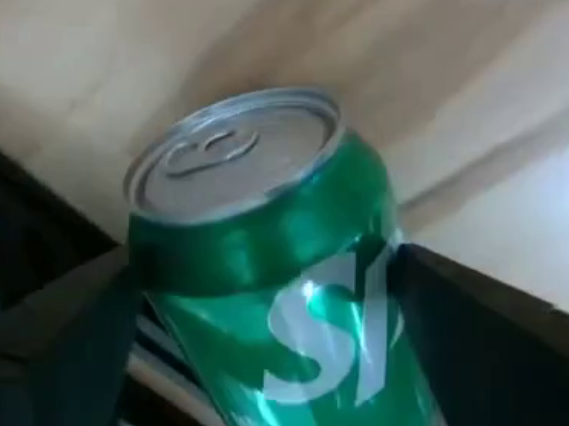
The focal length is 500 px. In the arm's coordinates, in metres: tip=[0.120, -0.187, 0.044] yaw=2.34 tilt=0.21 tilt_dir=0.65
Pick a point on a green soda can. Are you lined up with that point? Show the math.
Green soda can: at (264, 229)
Where the gripper would land: (265, 264)
Error right in the image ≈ -0.001 m
Error up in the image ≈ 0.016 m
Image right, in the arm's axes = (cos(yaw), sin(yaw)) = (cos(2.34), sin(2.34)) = (-0.696, 0.718)
Image up, in the arm's axes = (-sin(yaw), cos(yaw)) = (-0.718, -0.696)
Move = error right · image right + error up · image up = -0.001 · (-0.696, 0.718) + 0.016 · (-0.718, -0.696) = (-0.011, -0.012) m
Target = tip + move = (0.120, -0.187) + (-0.011, -0.012) = (0.109, -0.199) m
Distance to move = √((-0.011)² + (-0.012)²) = 0.016 m
Lined up (within 0.02 m)? 0.016 < 0.02, so yes
